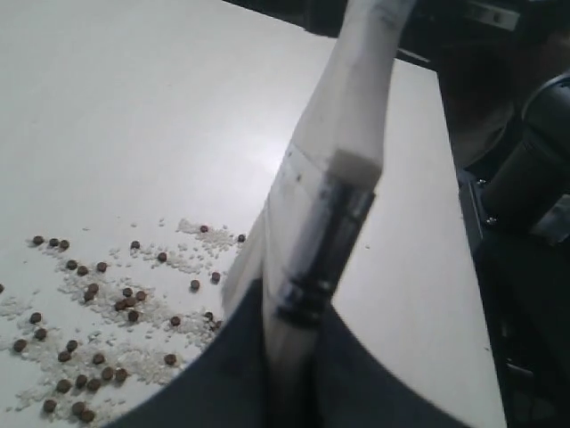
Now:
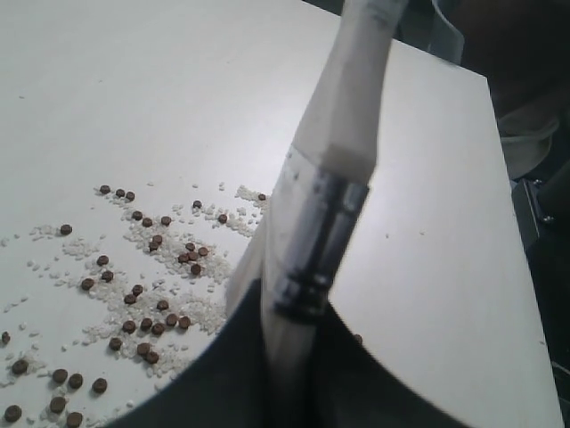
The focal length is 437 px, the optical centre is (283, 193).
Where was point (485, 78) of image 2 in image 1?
[435, 73]
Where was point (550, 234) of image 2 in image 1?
[493, 235]
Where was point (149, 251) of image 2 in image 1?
[84, 302]
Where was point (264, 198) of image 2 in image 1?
[206, 229]
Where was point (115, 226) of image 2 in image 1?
[48, 279]
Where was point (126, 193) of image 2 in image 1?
[59, 241]
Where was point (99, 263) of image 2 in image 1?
[32, 321]
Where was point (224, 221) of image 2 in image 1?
[164, 259]
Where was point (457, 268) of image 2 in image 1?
[402, 280]
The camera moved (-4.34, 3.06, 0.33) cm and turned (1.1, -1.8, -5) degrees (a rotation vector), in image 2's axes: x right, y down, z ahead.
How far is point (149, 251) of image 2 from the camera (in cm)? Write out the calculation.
Same point in image 1: (84, 302)
Lens distortion: small
With the camera's turn undone = (84, 302) rotated by (-1.1, 1.8, 5) degrees = (91, 292)
Disparity in x = 91 - 149 = -58 px
Pixels from centre = 91 - 283 = -192 px
Depth = (focal length * move right - pixels from centre * move ahead) / disparity = (437 * (-4.34) - (-192) * 0.33) / (-58) = (-1896.58 - (-63.36)) / (-58) = -1833.22 / (-58) = 31.6 cm
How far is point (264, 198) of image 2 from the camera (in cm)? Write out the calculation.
Same point in image 1: (206, 229)
Lens distortion: small
With the camera's turn undone = (206, 229) rotated by (-1.1, 1.8, 5) degrees = (217, 231)
Disparity in x = 217 - 264 = -47 px
Pixels from centre = 217 - 283 = -66 px
Depth = (focal length * move right - pixels from centre * move ahead) / disparity = (437 * (-4.34) - (-66) * 0.33) / (-47) = (-1896.58 - (-21.78)) / (-47) = -1874.8 / (-47) = 39.9 cm
